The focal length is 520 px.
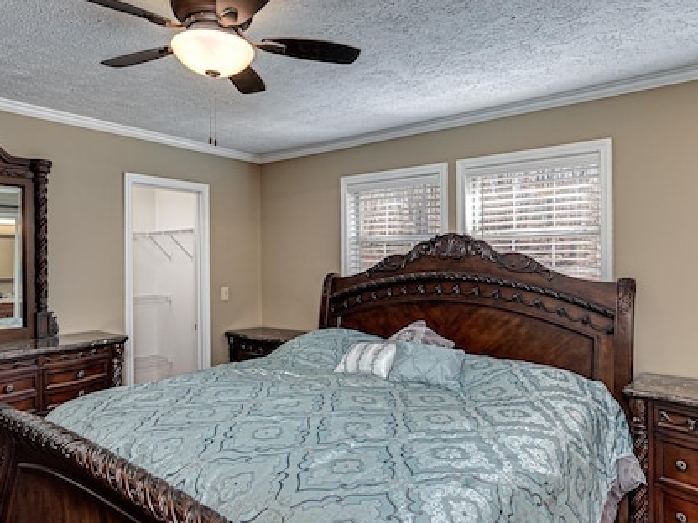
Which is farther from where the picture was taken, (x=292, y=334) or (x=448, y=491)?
(x=292, y=334)

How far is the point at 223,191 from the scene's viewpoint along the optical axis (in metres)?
4.77

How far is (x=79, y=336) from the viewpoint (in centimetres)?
352

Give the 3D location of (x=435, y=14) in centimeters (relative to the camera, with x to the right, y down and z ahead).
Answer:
(36, -104, 229)

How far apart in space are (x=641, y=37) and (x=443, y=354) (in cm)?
181

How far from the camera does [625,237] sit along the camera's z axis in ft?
10.4

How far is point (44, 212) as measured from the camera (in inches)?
134

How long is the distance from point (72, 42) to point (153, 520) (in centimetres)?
224

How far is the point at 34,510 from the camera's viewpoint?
191cm

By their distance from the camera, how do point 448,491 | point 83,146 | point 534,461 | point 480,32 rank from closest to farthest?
point 448,491 → point 534,461 → point 480,32 → point 83,146

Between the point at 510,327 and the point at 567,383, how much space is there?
67 cm

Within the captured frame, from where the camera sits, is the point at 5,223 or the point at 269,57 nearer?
the point at 269,57

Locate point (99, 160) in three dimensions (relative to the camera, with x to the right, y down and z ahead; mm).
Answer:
(-1872, -753, 3836)

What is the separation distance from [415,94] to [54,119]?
2.48m

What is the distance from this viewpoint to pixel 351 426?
197cm

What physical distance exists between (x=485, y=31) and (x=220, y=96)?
165 centimetres

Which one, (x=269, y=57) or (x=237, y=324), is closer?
(x=269, y=57)

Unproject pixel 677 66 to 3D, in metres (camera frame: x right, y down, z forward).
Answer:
(1.74, -1.03, 2.93)

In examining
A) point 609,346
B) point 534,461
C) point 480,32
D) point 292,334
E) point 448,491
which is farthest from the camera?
point 292,334

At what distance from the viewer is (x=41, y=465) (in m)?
1.85

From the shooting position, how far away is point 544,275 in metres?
3.20

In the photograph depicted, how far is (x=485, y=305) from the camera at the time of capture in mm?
3372

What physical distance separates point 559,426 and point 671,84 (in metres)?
2.09
